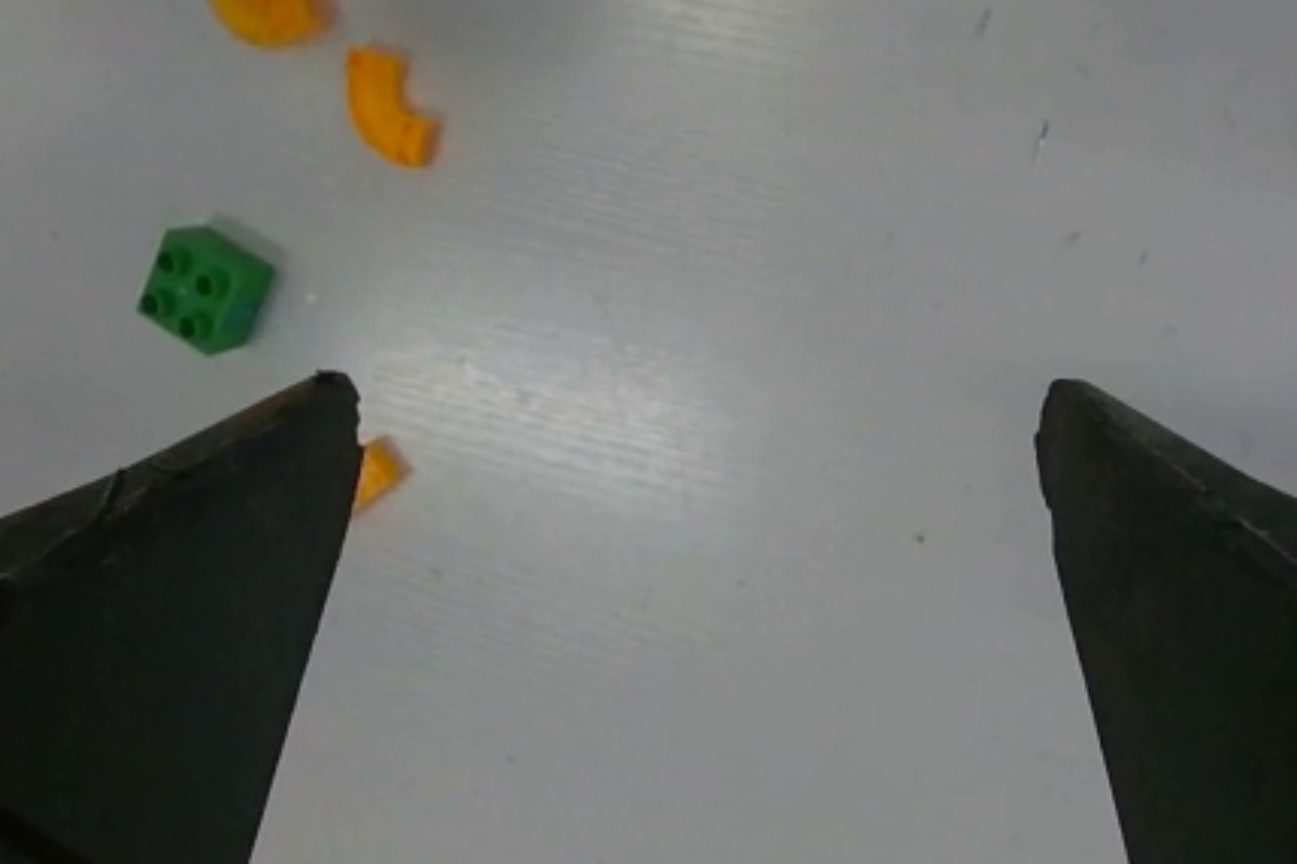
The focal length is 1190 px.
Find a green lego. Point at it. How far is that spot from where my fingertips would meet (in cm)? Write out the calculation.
Where the fingertips would meet: pixel (693, 405), depth ≈ 14.9 cm
Green lego: pixel (204, 295), depth ≈ 38.7 cm
Forward = object depth - fingertip depth = 38.7 - 14.9 = 23.8 cm
Right of the fingertips ≈ -16.8 cm
Down from the fingertips ≈ -0.6 cm
Distance = √(forward² + right² + down²) = √(23.8² + (-16.8)² + (-0.6)²) = 29.1 cm
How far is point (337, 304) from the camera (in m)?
0.399
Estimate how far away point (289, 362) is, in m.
0.406
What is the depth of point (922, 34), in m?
0.341
